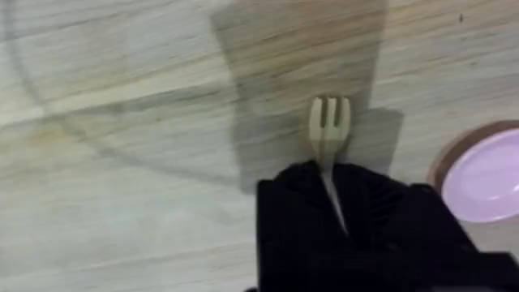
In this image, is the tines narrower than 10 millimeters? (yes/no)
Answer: No.
